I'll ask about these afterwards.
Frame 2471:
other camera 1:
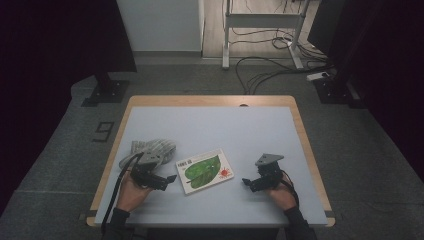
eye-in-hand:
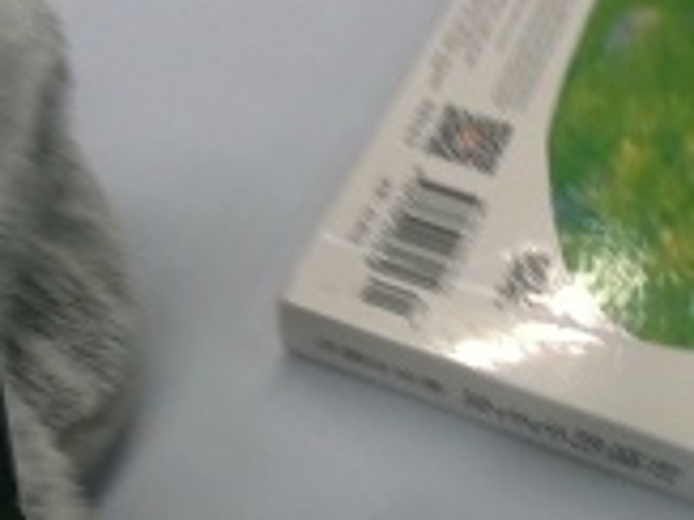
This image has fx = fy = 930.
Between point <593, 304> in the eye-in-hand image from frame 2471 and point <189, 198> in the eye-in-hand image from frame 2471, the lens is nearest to point <593, 304> in the eye-in-hand image from frame 2471.
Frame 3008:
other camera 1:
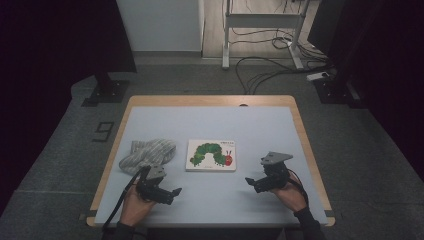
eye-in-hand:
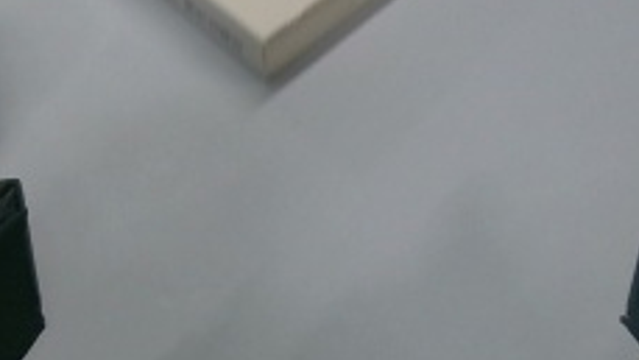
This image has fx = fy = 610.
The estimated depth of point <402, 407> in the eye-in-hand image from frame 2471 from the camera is 16.8 centimeters.
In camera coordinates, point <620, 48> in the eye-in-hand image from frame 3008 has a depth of 17.7 centimeters.
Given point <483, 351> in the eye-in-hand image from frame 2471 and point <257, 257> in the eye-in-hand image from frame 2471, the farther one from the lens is point <257, 257> in the eye-in-hand image from frame 2471.
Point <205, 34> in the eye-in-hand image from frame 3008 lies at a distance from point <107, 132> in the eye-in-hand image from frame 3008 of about 4.0 centimeters.
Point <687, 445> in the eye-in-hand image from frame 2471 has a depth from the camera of 14.7 centimeters.
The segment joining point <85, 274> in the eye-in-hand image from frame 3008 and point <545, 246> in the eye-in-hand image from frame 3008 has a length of 10.9 centimeters.
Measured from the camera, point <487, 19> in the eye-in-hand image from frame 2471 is 20.4 centimeters away.
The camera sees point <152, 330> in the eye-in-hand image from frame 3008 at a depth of 13.4 centimeters.
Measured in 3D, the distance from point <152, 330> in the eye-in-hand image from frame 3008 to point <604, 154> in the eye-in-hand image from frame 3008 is 12.1 centimeters.
